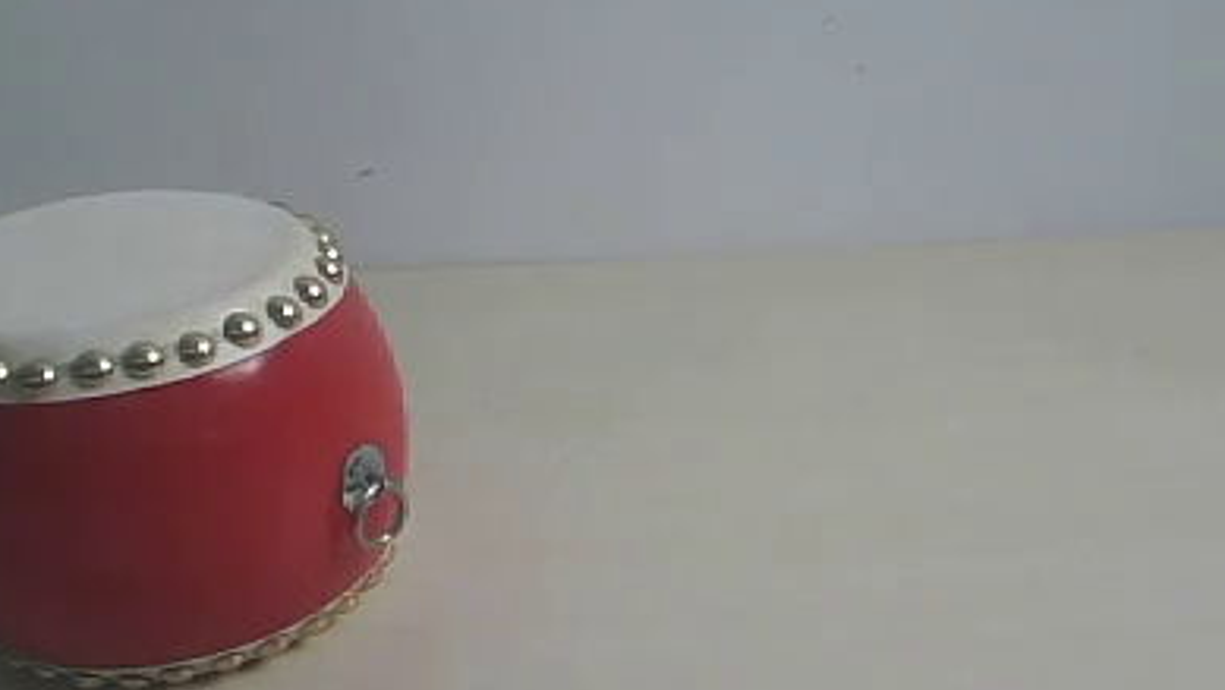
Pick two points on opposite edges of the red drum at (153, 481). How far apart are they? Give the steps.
True size ≈ 14.2 cm
Endpoints: (78, 200), (204, 671)
Size in pixels = √((204 − 78)² + (671 − 200)²) = 488 px
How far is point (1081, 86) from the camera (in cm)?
66.3
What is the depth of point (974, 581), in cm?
47.4
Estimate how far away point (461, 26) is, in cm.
62.8
